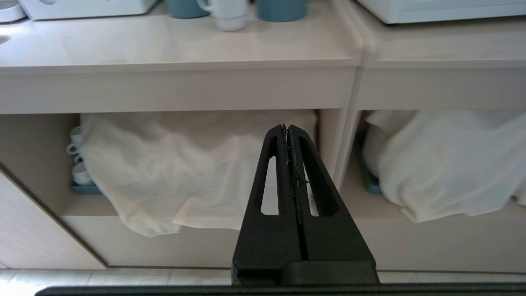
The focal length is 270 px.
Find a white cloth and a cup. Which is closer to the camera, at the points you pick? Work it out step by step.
White cloth: pixel (170, 160), depth ≈ 76.6 cm
Cup: pixel (83, 180), depth ≈ 85.1 cm
Depths: 76.6 < 85.1
Closer: white cloth
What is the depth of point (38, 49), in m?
0.52
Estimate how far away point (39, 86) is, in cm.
49.2
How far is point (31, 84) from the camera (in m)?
0.49
